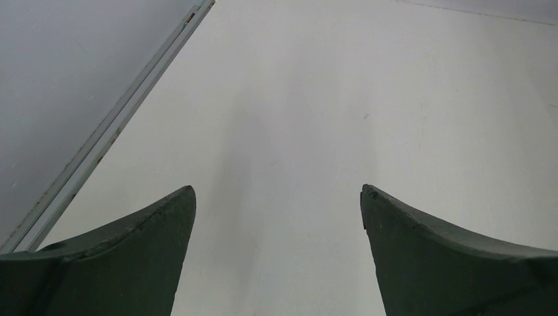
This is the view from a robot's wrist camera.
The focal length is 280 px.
<question>Determine whether the spot at column 283, row 173 is positioned farther from the camera than the spot at column 424, row 66.
(1) No
(2) Yes</question>
<answer>1</answer>
<question>How far is the spot at column 372, row 76 from where the picture was taken?
(1) 0.51 m
(2) 0.35 m</question>
<answer>2</answer>
<question>What is the distance between the camera and the spot at column 362, row 174?
(1) 0.27 m
(2) 0.14 m
(3) 0.52 m</question>
<answer>1</answer>
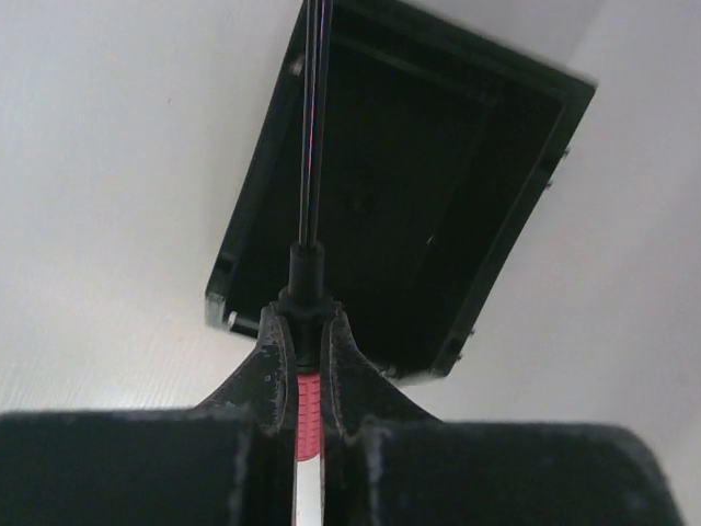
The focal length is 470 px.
<question>Determine whether the spot at column 141, row 317 is positioned farther from the camera than the spot at column 181, row 439.
(1) Yes
(2) No</question>
<answer>1</answer>
<question>How far is the spot at column 658, row 143 from where the picture was taken?
(1) 0.52 m
(2) 0.29 m</question>
<answer>2</answer>
<question>What is the distance between the camera and the spot at column 503, row 349?
(1) 0.32 m
(2) 0.09 m
(3) 0.17 m</question>
<answer>1</answer>
